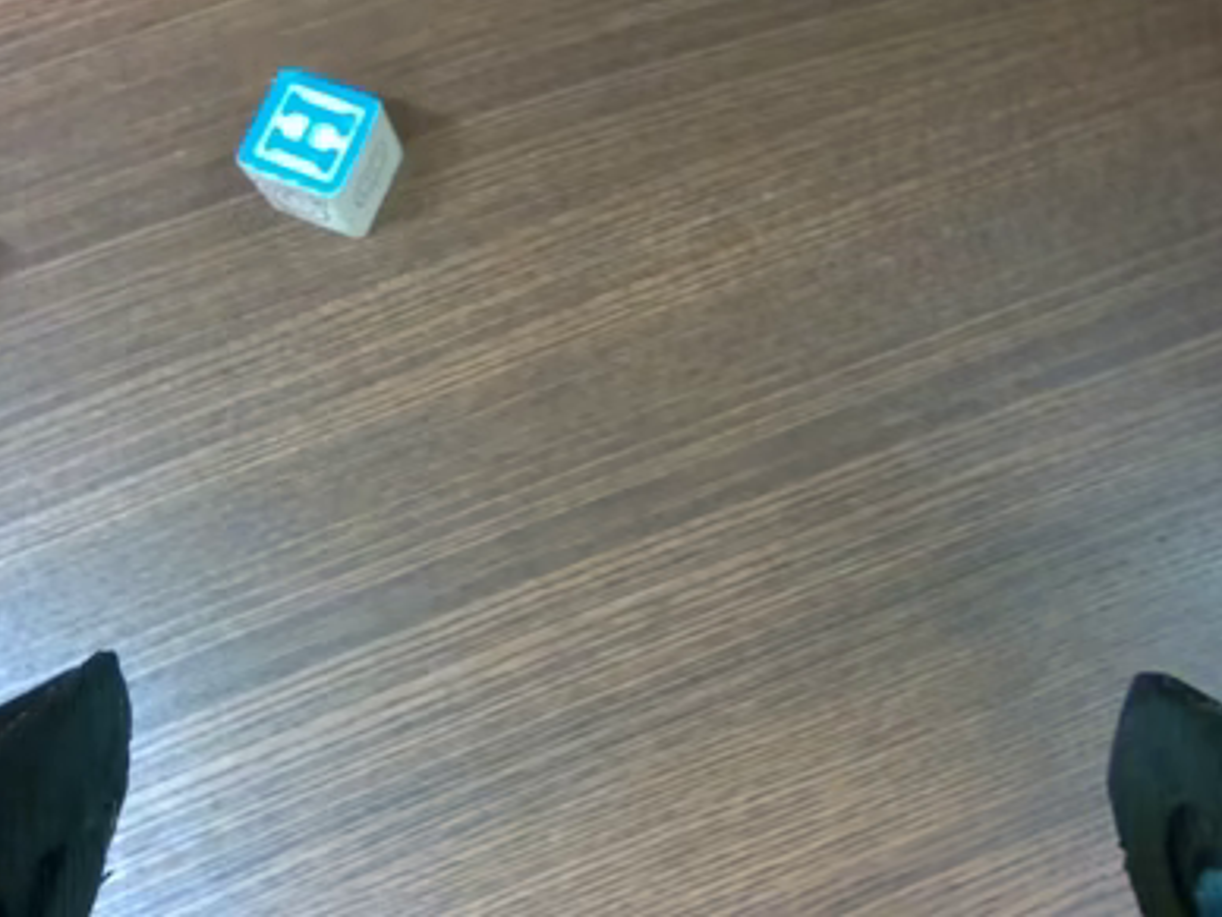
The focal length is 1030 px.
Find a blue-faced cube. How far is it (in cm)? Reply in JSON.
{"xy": [319, 155], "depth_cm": 27.1}
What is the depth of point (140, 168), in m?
0.304
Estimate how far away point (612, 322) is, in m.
0.288
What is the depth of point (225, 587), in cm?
26.9
